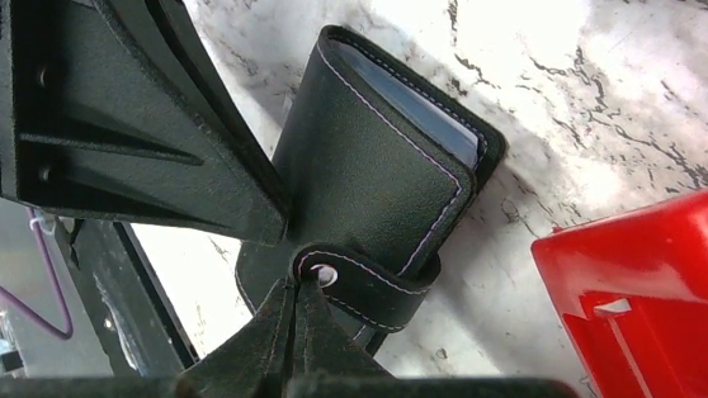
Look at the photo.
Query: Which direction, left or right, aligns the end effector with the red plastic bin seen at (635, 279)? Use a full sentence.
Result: The red plastic bin seen at (635, 279) is positioned to the gripper's right.
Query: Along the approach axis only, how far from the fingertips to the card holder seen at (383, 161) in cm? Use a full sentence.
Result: The forward offset of the card holder seen at (383, 161) from the gripper's fingertips along the gripper's axis is 1.8cm.
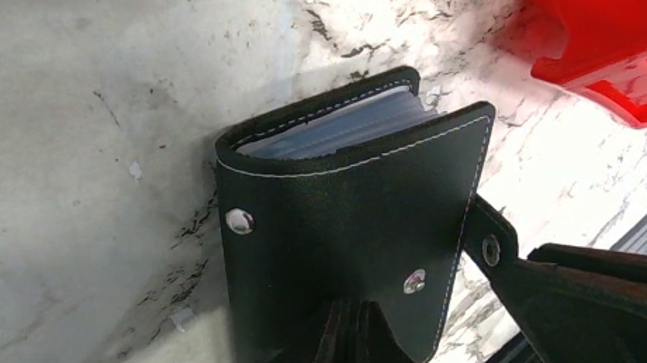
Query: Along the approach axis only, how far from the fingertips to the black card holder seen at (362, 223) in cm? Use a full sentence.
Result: The forward offset of the black card holder seen at (362, 223) from the gripper's fingertips along the gripper's axis is 0.9cm.
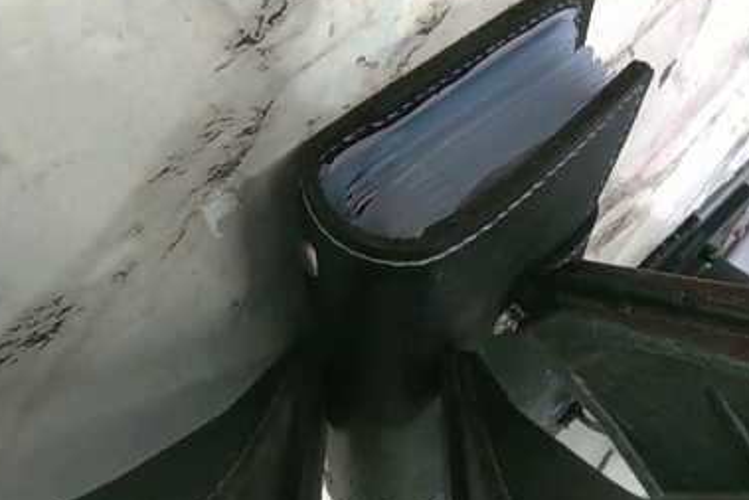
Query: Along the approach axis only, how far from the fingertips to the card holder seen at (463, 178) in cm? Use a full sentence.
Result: The forward offset of the card holder seen at (463, 178) from the gripper's fingertips along the gripper's axis is 0.8cm.
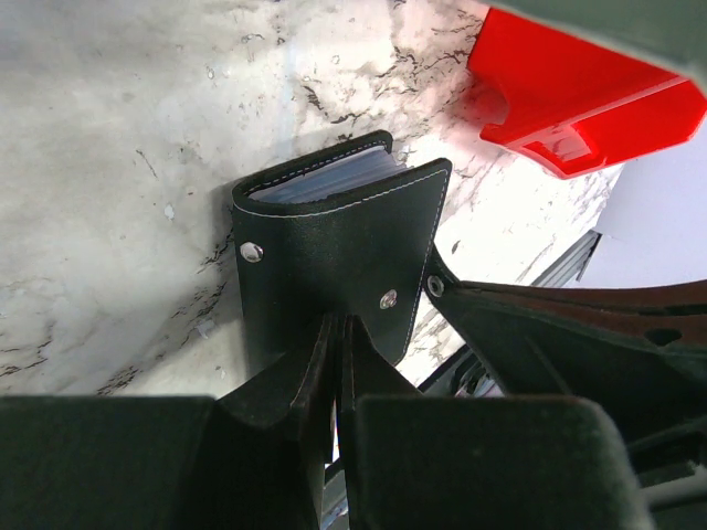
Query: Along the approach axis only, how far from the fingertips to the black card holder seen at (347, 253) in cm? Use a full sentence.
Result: The forward offset of the black card holder seen at (347, 253) from the gripper's fingertips along the gripper's axis is 0.9cm.
